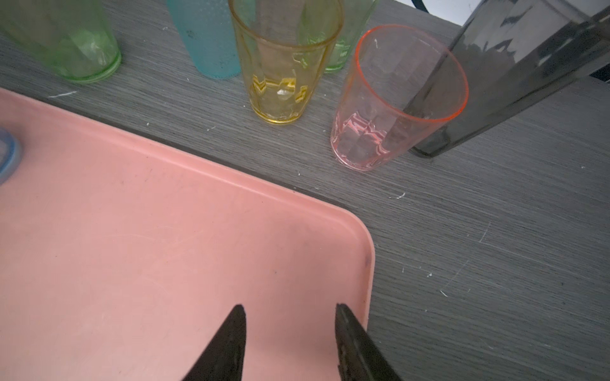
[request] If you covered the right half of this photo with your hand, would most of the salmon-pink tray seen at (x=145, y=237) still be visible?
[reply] yes
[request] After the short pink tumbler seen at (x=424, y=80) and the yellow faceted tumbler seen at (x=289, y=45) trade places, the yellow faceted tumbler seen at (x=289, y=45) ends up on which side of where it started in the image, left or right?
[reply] right
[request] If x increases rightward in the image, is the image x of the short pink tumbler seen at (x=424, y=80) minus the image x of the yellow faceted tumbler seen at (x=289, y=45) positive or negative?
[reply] positive
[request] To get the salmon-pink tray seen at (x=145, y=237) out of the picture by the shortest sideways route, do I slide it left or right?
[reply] left
